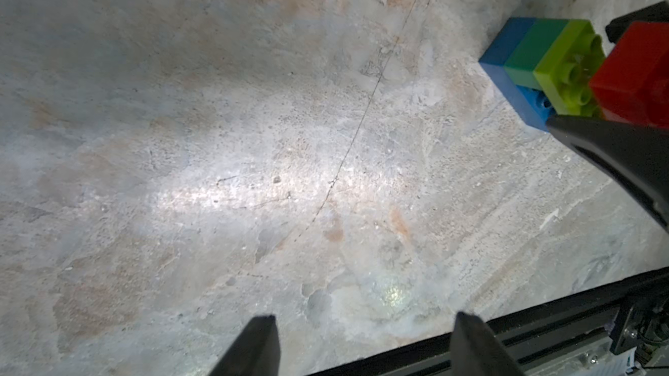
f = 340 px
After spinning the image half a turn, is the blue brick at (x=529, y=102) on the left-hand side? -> yes
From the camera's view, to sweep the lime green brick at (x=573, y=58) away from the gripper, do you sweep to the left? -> no
